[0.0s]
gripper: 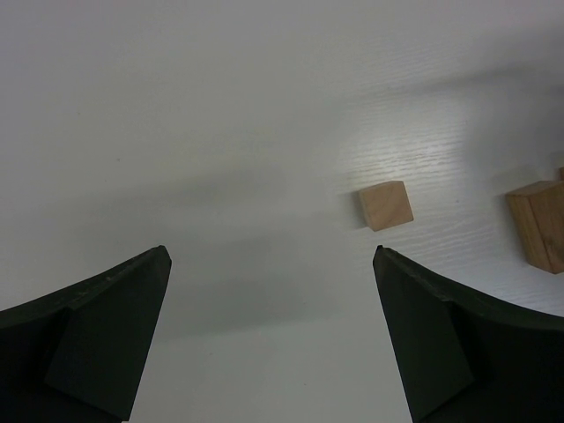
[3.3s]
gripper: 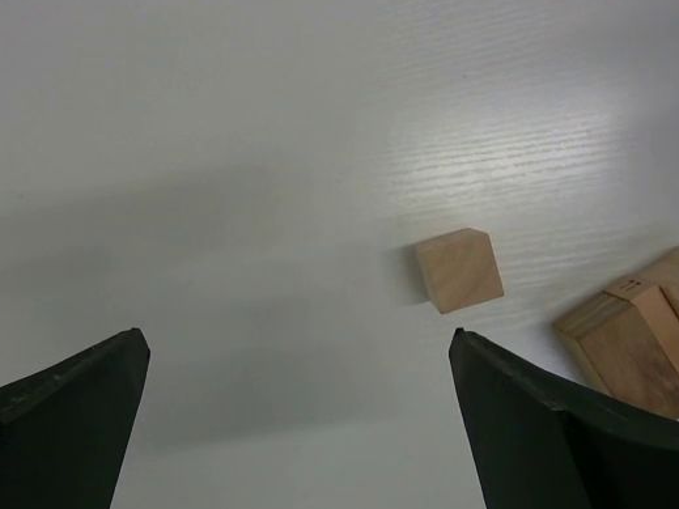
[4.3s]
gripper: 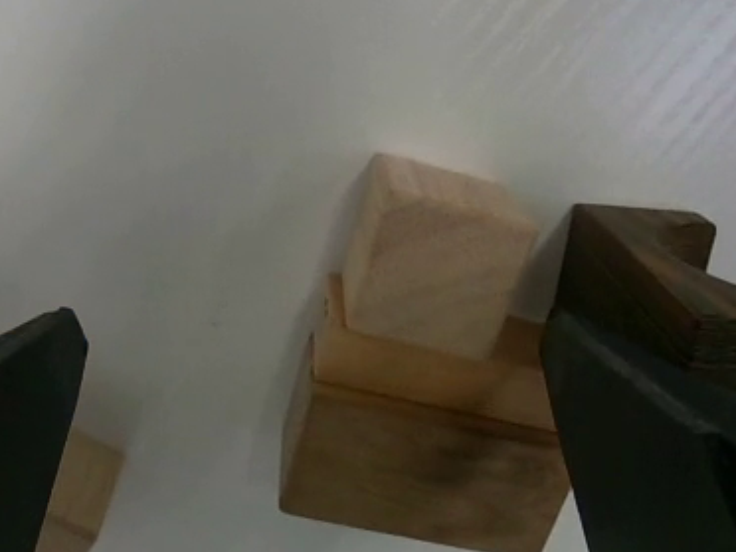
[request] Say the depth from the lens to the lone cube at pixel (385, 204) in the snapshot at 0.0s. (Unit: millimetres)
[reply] The estimated depth of the lone cube at pixel (385, 204) in the snapshot at 0.0s from the camera is 243 millimeters.
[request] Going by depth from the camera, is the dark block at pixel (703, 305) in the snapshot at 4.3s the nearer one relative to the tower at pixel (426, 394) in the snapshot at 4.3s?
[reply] Yes
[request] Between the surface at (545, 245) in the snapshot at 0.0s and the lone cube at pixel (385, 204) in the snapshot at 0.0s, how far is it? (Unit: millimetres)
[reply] A string stretched from the lone cube at pixel (385, 204) in the snapshot at 0.0s to the surface at (545, 245) in the snapshot at 0.0s would measure 114 millimeters.
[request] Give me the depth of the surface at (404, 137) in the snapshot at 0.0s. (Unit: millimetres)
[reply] The z-distance from the camera to the surface at (404, 137) in the snapshot at 0.0s is 265 millimeters.
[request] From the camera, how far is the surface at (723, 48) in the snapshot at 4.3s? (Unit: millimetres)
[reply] The range from the camera to the surface at (723, 48) in the snapshot at 4.3s is 164 millimeters.
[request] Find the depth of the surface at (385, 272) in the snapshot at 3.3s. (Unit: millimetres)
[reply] From where the picture was taken, the surface at (385, 272) in the snapshot at 3.3s is about 256 millimeters away.
